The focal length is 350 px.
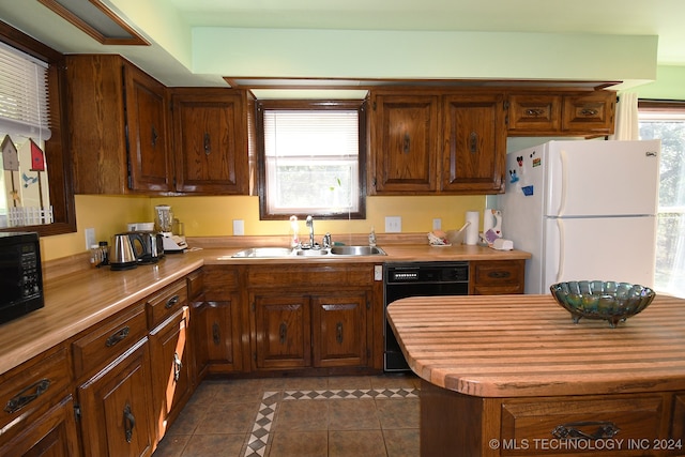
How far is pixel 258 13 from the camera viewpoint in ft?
6.91

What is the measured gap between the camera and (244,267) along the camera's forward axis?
2.38 m

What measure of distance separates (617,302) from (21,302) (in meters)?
1.95

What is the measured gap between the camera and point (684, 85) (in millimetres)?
3070

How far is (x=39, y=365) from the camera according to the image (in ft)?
3.37

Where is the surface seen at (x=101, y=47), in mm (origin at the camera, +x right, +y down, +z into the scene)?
(-1274, -955, 1839)

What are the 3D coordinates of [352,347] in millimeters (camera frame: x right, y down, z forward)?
(72, 847, 2482)

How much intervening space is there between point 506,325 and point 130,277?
178 centimetres

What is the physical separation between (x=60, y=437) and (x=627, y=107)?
12.9ft

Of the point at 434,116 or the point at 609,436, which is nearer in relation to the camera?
the point at 609,436

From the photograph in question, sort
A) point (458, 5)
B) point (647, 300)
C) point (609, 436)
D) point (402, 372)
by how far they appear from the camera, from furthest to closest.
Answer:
point (402, 372), point (458, 5), point (647, 300), point (609, 436)

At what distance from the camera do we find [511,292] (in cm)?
249

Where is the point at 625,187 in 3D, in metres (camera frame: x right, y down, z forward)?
(1.83, -0.26, 2.25)

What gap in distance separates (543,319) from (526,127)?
6.23 ft

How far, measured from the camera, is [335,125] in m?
2.94

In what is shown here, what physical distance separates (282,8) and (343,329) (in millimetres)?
2084

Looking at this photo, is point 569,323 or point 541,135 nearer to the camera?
point 569,323

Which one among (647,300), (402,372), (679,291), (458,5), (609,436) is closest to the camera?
(609,436)

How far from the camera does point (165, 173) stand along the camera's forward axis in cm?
243

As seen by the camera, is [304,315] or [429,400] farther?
[304,315]

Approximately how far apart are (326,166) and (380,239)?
771mm

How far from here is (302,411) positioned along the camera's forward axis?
214cm

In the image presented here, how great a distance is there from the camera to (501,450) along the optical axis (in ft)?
2.85
